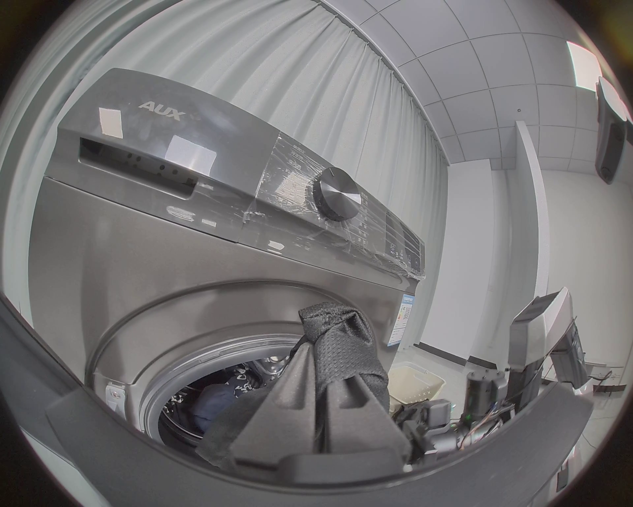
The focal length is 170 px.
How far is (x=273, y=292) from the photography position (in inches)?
7.02

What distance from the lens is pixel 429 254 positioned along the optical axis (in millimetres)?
1752

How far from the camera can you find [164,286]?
4.48 inches

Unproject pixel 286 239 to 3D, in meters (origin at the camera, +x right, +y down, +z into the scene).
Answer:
(-0.029, -0.013, 0.169)

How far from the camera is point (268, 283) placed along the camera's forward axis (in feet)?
0.567

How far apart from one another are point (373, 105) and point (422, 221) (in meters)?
1.171

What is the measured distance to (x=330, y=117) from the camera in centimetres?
83.3

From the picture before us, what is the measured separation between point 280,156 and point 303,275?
0.418 feet

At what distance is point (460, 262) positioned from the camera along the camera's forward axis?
184.1cm

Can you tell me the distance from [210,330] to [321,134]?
988mm

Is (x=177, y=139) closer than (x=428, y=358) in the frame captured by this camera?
Yes

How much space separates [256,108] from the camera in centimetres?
60.1

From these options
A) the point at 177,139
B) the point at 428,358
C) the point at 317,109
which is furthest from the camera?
the point at 428,358

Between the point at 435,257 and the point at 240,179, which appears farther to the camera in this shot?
the point at 435,257

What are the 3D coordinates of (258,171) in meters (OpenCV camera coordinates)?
(-0.052, -0.073, 0.141)

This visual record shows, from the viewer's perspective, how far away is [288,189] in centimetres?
15.9

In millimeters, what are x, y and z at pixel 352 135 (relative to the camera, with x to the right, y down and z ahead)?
(230, -738, 937)

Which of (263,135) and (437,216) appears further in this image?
(437,216)

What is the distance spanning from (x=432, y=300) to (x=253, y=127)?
8.498ft

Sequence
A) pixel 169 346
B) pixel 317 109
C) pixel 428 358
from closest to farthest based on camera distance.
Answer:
pixel 169 346 → pixel 317 109 → pixel 428 358

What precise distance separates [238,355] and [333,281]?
13.8 cm

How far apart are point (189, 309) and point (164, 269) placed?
0.044 metres

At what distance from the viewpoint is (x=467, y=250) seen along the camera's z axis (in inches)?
70.60
